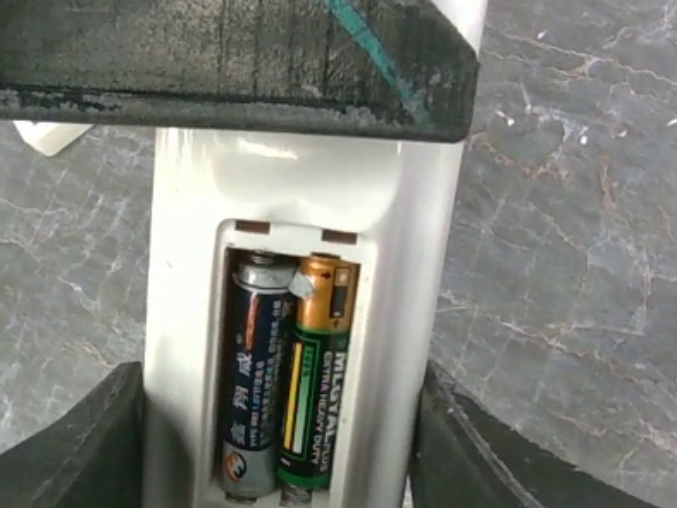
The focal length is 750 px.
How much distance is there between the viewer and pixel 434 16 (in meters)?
0.10

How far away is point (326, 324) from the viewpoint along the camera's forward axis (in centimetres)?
11.7

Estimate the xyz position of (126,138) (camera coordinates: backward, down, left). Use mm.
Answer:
(-366, -57, 106)

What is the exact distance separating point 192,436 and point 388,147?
2.19 inches

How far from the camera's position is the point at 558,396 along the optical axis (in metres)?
0.30

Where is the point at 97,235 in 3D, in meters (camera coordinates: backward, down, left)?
(-0.354, -0.009, 0.117)

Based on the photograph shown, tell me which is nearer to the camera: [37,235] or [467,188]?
[467,188]

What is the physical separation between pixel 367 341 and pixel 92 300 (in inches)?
10.18

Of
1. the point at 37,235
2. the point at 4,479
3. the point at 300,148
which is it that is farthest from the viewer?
the point at 37,235

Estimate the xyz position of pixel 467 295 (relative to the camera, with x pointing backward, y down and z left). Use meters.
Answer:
(-0.314, 0.017, -0.053)

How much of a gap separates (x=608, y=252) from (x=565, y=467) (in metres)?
0.23

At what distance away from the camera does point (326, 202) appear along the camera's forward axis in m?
0.11

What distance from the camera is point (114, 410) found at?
11.0 centimetres

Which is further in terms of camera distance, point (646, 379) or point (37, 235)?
point (37, 235)

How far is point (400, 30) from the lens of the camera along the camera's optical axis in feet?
0.33

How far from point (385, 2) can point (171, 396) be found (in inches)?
2.66

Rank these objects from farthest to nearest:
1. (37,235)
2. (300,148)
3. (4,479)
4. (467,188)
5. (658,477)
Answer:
(37,235)
(467,188)
(658,477)
(300,148)
(4,479)

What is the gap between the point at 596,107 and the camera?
326mm

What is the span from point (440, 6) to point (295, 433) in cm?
6.9

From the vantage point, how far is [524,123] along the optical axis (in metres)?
0.33

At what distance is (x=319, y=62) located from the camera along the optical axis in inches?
3.92
